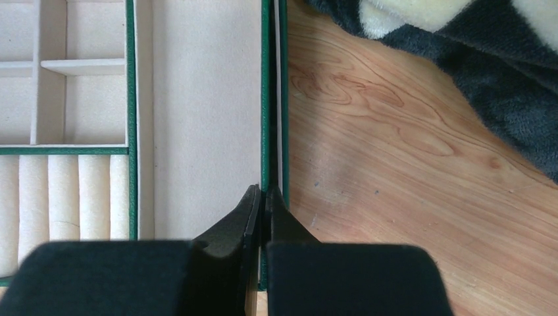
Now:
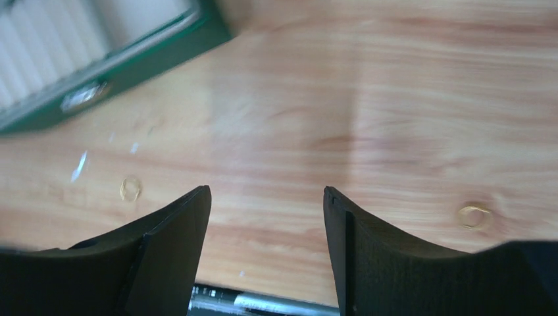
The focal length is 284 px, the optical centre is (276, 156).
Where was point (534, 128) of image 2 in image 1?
out of view
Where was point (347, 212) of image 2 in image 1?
on the gripper
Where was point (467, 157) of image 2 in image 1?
out of view
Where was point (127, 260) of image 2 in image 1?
on the gripper
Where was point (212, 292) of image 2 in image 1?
out of view
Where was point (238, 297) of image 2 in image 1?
out of view
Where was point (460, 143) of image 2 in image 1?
out of view
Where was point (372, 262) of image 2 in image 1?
on the gripper
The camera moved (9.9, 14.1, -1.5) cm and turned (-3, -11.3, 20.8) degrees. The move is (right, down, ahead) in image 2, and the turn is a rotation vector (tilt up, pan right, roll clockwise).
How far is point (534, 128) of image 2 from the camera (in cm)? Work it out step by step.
In image 1: out of view, so can't triangulate
Depth ≈ 20.9 cm
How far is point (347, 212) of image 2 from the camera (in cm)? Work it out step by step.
In image 1: it moves with the camera, so can't triangulate
Depth ≈ 10.3 cm
